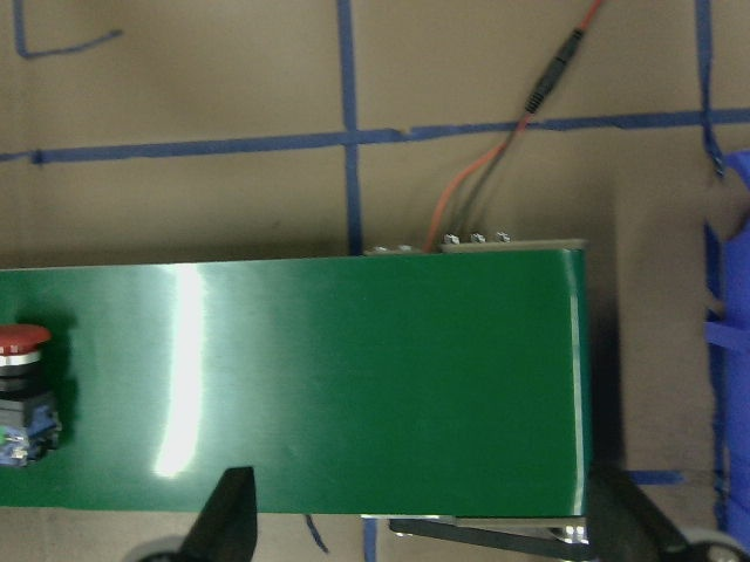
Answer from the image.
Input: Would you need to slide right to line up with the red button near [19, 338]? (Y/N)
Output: N
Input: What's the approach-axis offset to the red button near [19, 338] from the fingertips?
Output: approx. 6.2 inches
